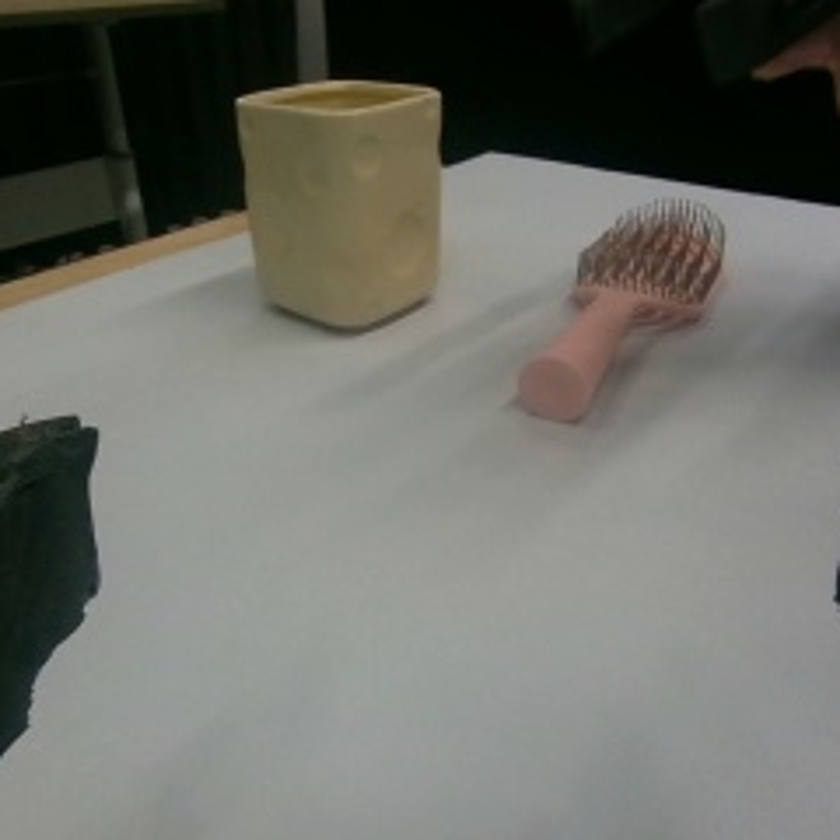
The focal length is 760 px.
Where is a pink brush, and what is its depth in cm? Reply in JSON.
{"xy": [649, 267], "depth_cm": 39.9}
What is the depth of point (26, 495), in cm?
7.4
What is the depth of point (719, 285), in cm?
44.5
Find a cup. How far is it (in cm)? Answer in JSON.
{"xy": [341, 159], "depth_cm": 34.4}
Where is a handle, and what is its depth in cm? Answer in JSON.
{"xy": [561, 376], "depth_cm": 30.9}
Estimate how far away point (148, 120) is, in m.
2.082
